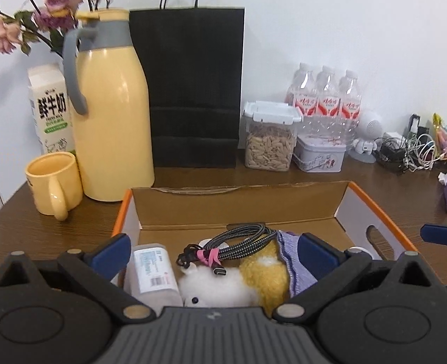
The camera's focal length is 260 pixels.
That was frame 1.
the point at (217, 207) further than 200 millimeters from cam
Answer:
yes
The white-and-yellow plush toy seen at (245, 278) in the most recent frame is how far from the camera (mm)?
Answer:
Roughly 234 millimeters from the viewpoint.
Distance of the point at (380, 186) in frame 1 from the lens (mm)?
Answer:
Depth: 515 millimeters.
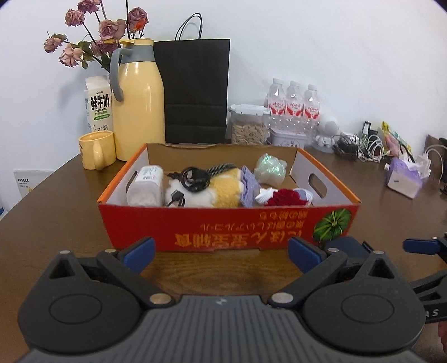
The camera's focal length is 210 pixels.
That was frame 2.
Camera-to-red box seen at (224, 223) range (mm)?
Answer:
Its depth is about 223 millimeters.
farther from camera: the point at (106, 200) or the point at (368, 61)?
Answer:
the point at (368, 61)
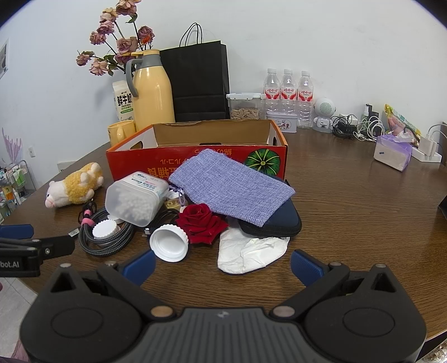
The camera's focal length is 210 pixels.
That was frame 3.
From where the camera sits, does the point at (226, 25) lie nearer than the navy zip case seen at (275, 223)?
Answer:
no
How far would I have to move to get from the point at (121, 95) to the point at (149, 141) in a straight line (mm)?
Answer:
321 millimeters or so.
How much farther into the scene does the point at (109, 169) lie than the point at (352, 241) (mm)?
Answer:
Roughly 235 millimeters.
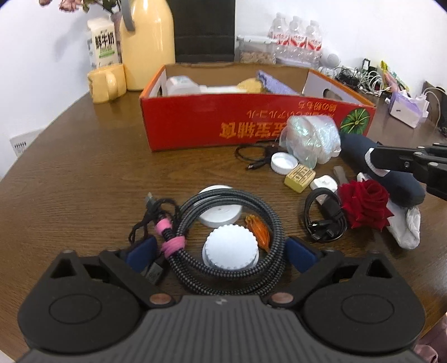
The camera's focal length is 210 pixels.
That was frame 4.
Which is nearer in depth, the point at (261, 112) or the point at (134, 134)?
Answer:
The point at (261, 112) is nearer.
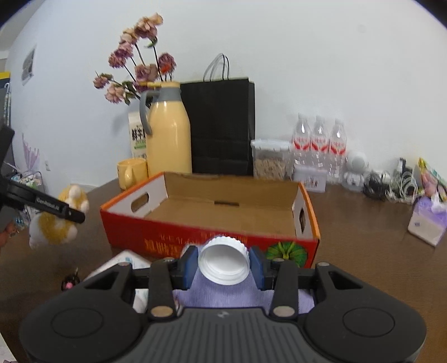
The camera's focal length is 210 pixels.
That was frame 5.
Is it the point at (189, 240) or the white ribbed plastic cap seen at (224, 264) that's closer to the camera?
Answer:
The white ribbed plastic cap seen at (224, 264), by the look of it.
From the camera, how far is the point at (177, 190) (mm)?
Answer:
Maybe 501 millimeters.
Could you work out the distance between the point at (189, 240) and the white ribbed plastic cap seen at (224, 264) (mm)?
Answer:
Approximately 127 millimeters.
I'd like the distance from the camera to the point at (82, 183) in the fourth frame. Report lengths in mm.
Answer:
It's 205 millimeters away.
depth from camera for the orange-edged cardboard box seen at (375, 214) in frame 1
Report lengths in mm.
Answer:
The camera is 312 millimeters from the orange-edged cardboard box seen at (375, 214) in frame 1.
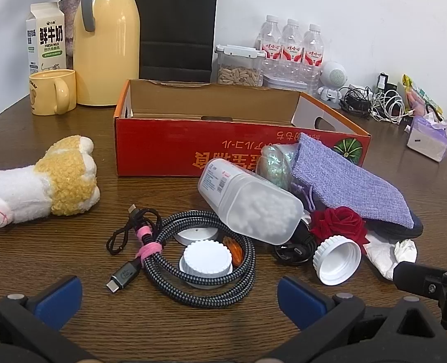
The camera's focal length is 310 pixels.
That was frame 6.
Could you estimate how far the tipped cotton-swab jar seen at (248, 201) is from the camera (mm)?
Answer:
The camera is 230 millimeters from the tipped cotton-swab jar seen at (248, 201).
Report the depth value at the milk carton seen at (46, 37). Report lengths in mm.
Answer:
Roughly 541 millimeters from the viewpoint.
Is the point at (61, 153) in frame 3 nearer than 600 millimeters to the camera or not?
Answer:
no
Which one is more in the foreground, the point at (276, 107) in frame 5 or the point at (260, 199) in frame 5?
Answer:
The point at (260, 199) in frame 5, I think.
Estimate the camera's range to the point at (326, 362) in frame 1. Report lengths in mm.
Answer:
I'd estimate 42 millimeters.
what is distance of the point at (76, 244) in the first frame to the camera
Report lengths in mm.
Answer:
The camera is 321 millimeters from the point at (76, 244) in the first frame.
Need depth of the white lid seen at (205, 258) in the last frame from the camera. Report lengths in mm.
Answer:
226 millimeters from the camera.
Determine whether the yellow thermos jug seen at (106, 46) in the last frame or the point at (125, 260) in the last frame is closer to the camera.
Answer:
The point at (125, 260) in the last frame is in front.
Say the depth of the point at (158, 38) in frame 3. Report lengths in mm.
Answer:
Roughly 637 millimeters from the viewpoint.
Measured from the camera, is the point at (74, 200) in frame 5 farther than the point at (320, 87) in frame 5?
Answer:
no
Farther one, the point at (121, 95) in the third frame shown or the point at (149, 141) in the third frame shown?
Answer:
The more distant is the point at (121, 95) in the third frame shown.
